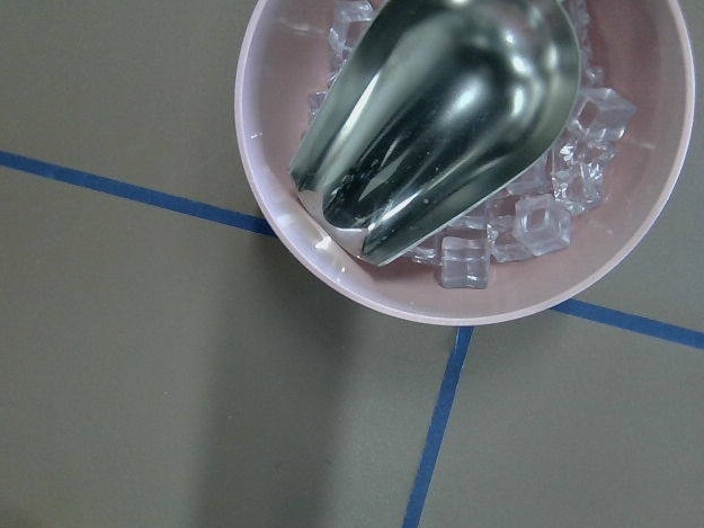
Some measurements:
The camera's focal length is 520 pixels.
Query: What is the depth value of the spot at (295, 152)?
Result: 28.1 cm
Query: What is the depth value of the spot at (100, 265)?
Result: 35.1 cm
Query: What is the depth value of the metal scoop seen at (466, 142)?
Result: 24.5 cm
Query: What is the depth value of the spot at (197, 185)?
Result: 34.2 cm
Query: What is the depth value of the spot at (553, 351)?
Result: 32.8 cm
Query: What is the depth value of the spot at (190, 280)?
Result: 34.6 cm
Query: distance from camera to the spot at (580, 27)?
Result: 26.6 cm
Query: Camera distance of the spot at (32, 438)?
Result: 36.3 cm
